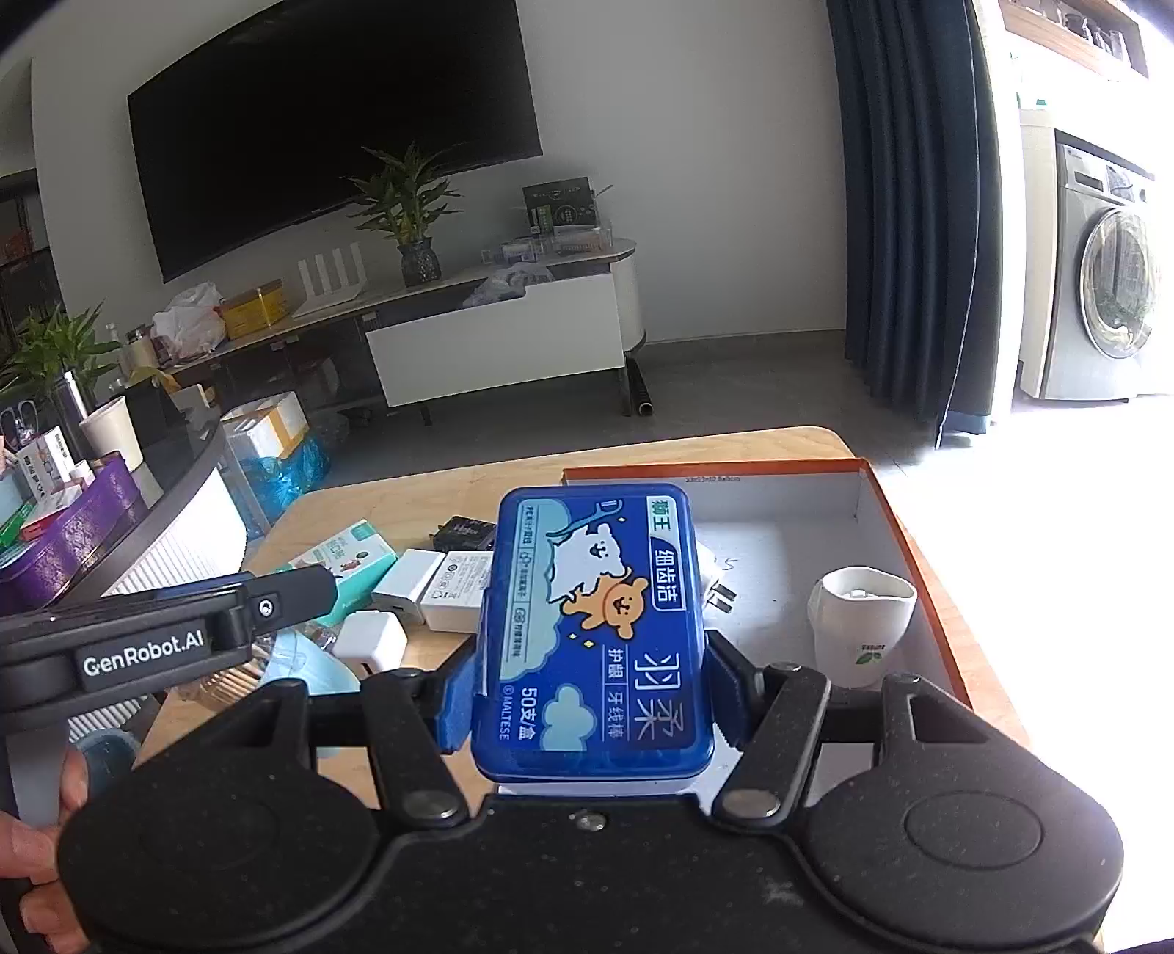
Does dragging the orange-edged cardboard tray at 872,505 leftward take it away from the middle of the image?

no

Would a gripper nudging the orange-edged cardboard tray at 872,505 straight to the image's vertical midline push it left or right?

left

